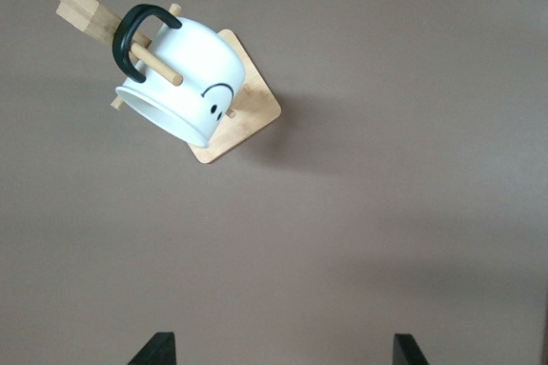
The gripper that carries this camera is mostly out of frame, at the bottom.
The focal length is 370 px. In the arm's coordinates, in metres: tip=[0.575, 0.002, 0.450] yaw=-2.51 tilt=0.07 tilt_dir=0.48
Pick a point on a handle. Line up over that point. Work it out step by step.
Handle: at (138, 13)
Spot straight below the gripper: (320, 229)
Offset right in the picture ≈ -0.129 m
Offset up in the picture ≈ 0.211 m
Picture right, in the arm's axes = (cos(yaw), sin(yaw)) = (cos(-2.51), sin(-2.51)) = (-0.807, -0.590)
Picture up, in the arm's axes = (-sin(yaw), cos(yaw)) = (0.590, -0.807)
Move = offset right × picture right + offset up × picture up = -0.129 × (-0.807, -0.590) + 0.211 × (0.590, -0.807) = (0.229, -0.094) m
Target = tip + move = (0.575, 0.002) + (0.229, -0.094) = (0.804, -0.092) m
Length of the move = √(0.229² + (-0.094)²) = 0.248 m
Lined up already (within 0.02 m)? 0.248 ≥ 0.02, so no
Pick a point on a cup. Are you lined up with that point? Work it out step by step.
Cup: at (189, 110)
Spot straight below the gripper: (320, 229)
Offset right in the picture ≈ -0.099 m
Offset up in the picture ≈ 0.139 m
Picture right, in the arm's axes = (cos(yaw), sin(yaw)) = (cos(-2.51), sin(-2.51)) = (-0.807, -0.590)
Picture up, in the arm's axes = (-sin(yaw), cos(yaw)) = (0.590, -0.807)
Move = offset right × picture right + offset up × picture up = -0.099 × (-0.807, -0.590) + 0.139 × (0.590, -0.807) = (0.162, -0.054) m
Target = tip + move = (0.575, 0.002) + (0.162, -0.054) = (0.737, -0.052) m
Length of the move = √(0.162² + (-0.054)²) = 0.171 m
Lined up (within 0.02 m)? 0.171 ≥ 0.02, so no
